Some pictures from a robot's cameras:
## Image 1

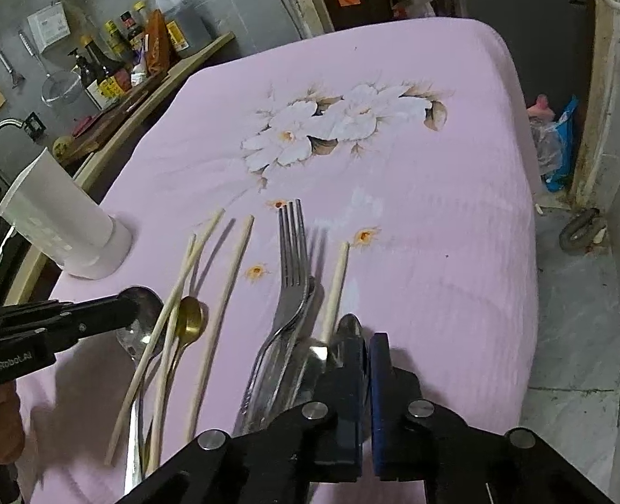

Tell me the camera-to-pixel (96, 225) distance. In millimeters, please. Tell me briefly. It's roughly 262 millimetres from the lens.
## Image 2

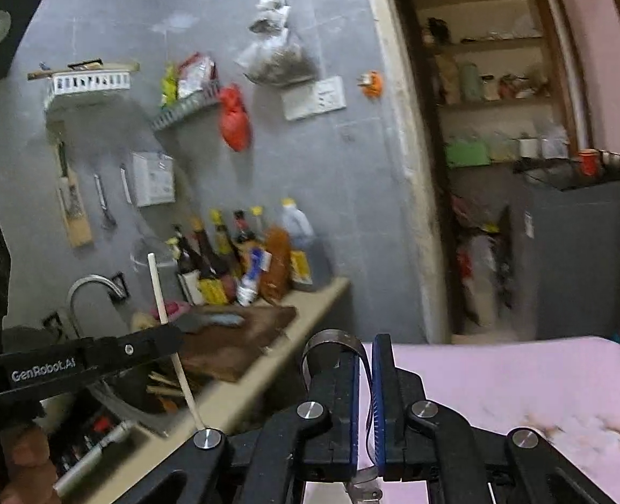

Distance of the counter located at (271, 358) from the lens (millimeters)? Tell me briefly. Maybe 633 millimetres.
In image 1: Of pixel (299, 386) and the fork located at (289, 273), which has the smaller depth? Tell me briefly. Looks like pixel (299, 386).
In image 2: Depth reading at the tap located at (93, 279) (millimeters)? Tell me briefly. The tap located at (93, 279) sits about 606 millimetres away.
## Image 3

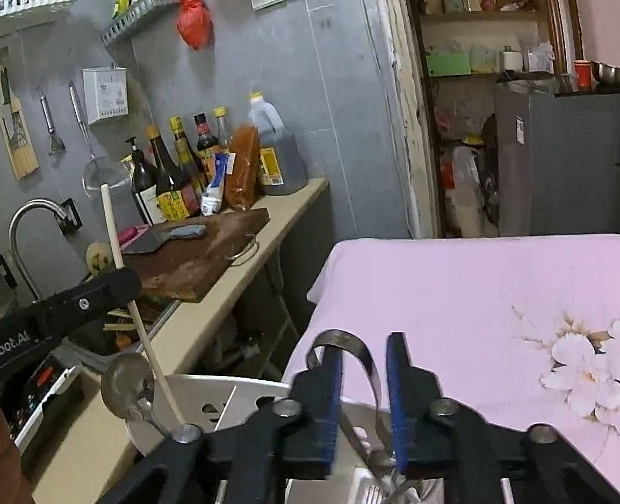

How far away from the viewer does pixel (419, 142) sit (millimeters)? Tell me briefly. 699 millimetres, roughly.
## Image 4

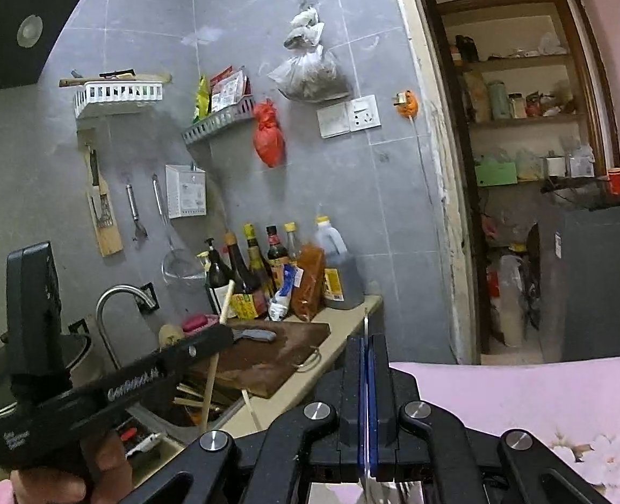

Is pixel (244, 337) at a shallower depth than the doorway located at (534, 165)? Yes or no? Yes.
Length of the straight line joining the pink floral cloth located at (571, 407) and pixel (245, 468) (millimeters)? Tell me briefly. I get 498 millimetres.
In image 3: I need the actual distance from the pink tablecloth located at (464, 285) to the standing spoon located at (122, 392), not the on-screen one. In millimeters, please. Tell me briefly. Roughly 362 millimetres in a straight line.
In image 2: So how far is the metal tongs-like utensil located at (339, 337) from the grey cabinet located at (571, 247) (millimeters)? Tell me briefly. Somewhere around 1220 millimetres.
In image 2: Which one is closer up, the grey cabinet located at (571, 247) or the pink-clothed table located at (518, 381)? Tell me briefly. The pink-clothed table is the nearer one.
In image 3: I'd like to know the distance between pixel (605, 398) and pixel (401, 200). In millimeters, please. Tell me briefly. Just about 665 millimetres.
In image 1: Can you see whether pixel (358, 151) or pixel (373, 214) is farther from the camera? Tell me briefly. Pixel (358, 151) lies farther out.
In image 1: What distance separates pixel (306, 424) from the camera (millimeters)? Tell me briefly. Depth: 74 millimetres.
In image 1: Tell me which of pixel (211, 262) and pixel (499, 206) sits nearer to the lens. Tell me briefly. Going with pixel (499, 206).
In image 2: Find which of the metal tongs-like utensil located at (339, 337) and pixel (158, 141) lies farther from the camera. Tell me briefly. Pixel (158, 141) is further.
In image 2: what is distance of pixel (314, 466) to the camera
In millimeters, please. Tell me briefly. It's about 67 millimetres away.
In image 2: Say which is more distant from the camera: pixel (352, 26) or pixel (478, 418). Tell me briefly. Pixel (352, 26), I'd say.
